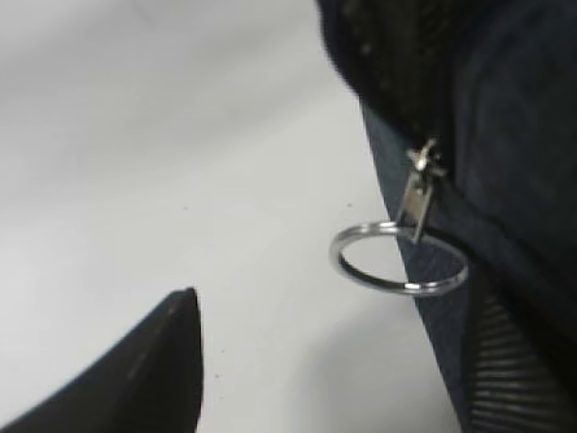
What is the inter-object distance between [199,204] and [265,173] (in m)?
0.027

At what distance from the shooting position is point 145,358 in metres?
0.093

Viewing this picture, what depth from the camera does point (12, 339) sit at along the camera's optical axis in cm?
22.8

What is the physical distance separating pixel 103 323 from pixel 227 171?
0.228ft

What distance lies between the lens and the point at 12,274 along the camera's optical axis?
244 mm

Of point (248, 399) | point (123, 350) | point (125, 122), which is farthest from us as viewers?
point (125, 122)

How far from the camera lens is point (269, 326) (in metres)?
0.205

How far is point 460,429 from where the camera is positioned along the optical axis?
17.5 centimetres

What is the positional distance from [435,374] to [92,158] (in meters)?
0.163

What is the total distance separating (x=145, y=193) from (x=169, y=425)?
158 mm

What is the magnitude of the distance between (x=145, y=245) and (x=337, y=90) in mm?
96

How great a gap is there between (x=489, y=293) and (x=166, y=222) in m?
0.153

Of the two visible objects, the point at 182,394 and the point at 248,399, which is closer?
the point at 182,394

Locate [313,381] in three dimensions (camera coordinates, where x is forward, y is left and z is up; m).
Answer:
(0.192, -0.007, -0.049)

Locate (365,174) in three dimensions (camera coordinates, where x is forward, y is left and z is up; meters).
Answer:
(0.230, -0.028, 0.015)

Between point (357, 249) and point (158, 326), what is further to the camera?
point (357, 249)

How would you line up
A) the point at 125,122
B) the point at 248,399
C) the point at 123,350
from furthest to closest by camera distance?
the point at 125,122 > the point at 248,399 > the point at 123,350

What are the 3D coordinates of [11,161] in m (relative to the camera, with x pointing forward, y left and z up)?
(0.278, 0.115, 0.023)

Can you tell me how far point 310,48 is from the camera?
0.889ft

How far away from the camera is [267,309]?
20.9cm

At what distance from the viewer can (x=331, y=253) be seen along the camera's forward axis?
21.1cm

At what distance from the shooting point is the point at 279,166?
0.788ft
